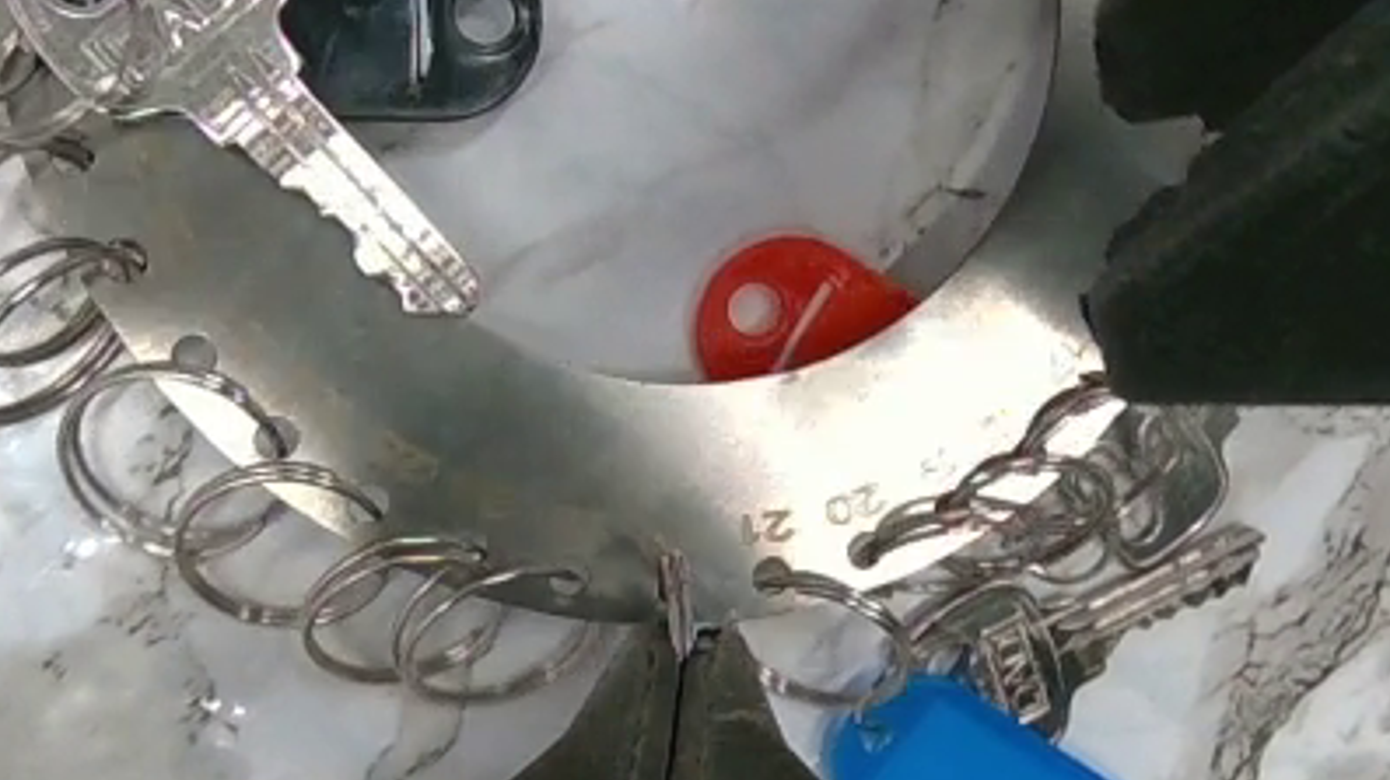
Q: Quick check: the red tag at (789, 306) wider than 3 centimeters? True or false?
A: False.
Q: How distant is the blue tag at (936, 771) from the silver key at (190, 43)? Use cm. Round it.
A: 12
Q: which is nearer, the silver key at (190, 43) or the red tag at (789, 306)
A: silver key
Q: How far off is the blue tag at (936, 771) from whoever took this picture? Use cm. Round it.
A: 17
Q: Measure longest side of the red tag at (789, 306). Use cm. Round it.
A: 2
